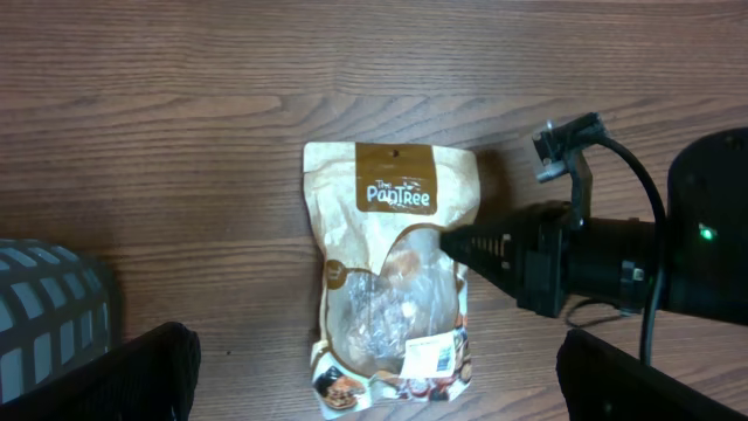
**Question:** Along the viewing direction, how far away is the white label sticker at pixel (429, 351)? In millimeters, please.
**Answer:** 313 mm or so.

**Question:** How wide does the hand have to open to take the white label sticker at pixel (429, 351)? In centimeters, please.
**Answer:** Just about 4.3 cm.

